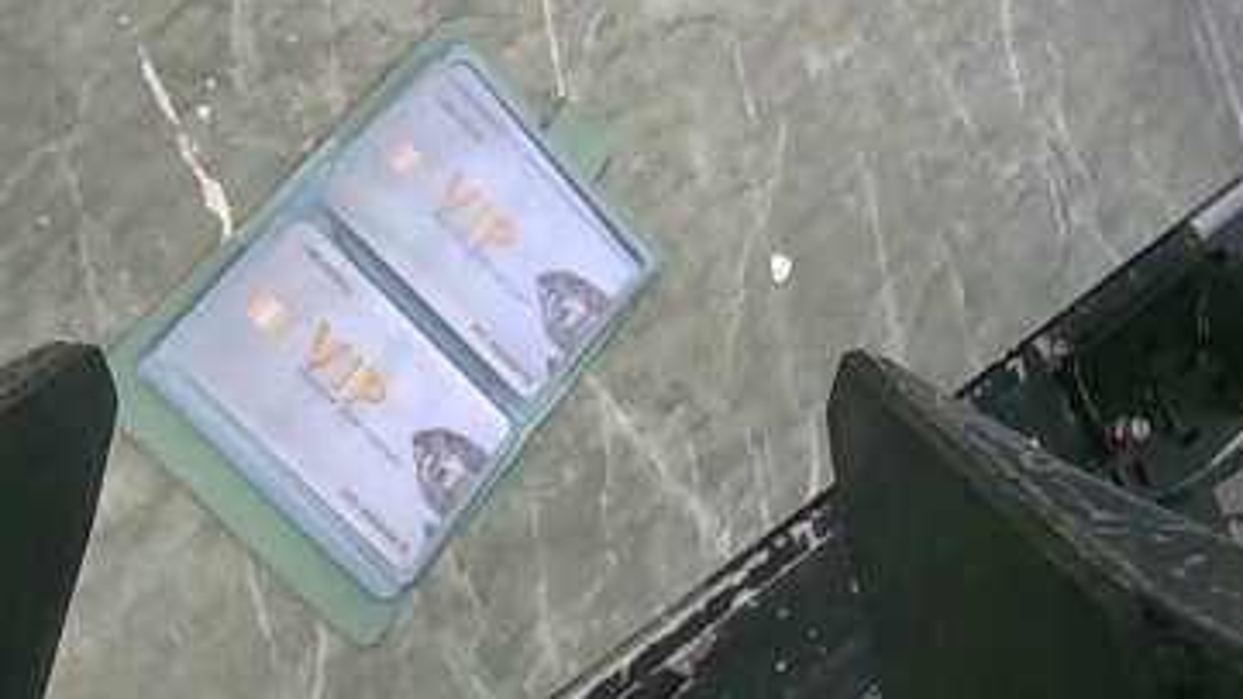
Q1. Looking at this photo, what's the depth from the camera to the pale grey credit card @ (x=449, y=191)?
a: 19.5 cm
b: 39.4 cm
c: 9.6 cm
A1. b

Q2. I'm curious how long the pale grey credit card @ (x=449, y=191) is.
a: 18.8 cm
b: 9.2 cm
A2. b

